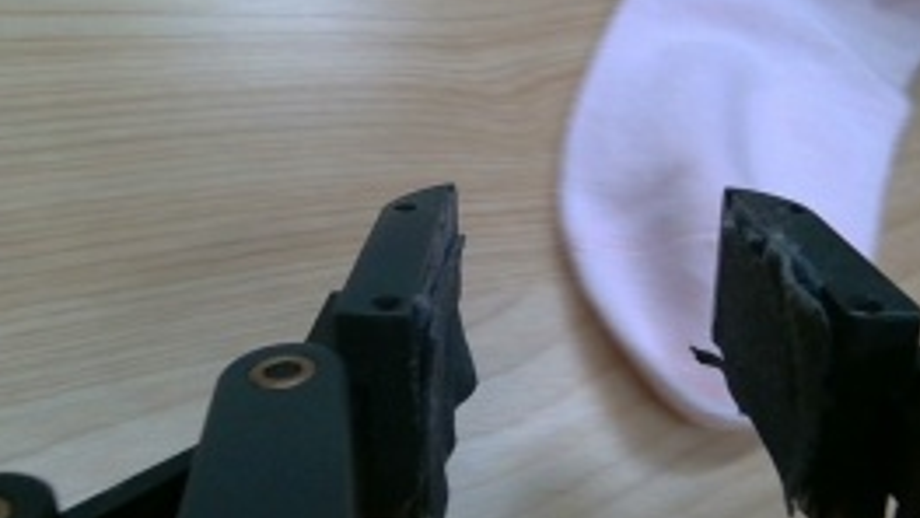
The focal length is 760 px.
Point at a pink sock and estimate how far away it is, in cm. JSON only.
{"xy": [778, 26], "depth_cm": 20.7}
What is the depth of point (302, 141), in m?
0.147
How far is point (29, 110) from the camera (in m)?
0.134
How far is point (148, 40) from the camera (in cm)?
15.0
